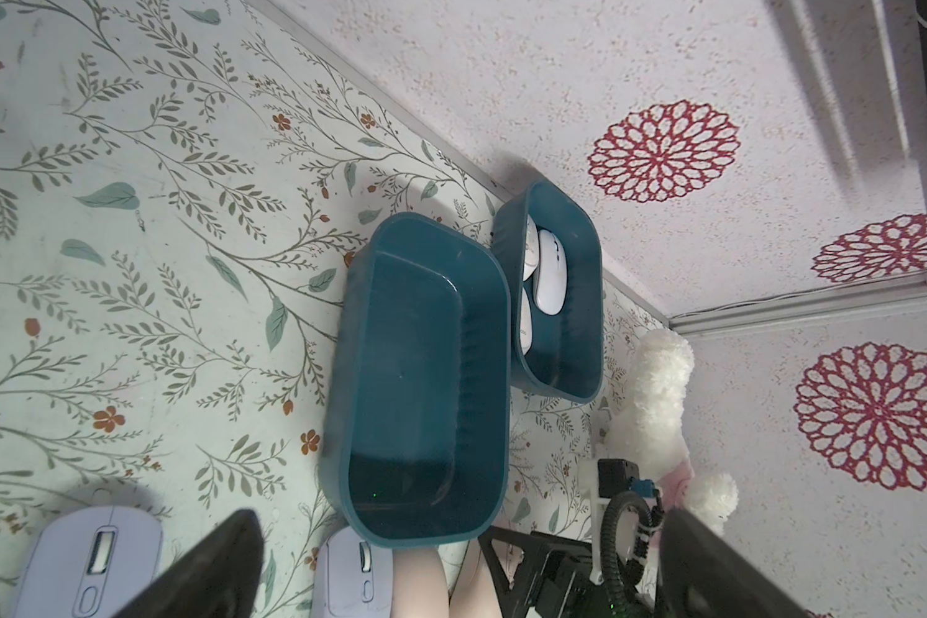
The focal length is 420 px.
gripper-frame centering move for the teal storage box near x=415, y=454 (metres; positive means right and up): -0.048, -0.214
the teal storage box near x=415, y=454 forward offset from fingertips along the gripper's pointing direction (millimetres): 223
